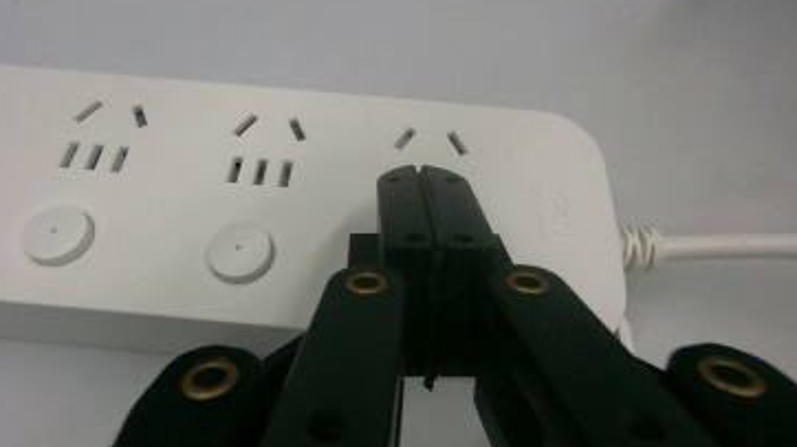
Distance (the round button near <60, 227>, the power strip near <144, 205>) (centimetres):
1.8
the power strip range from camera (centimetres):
11.4
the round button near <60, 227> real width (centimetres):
1.5
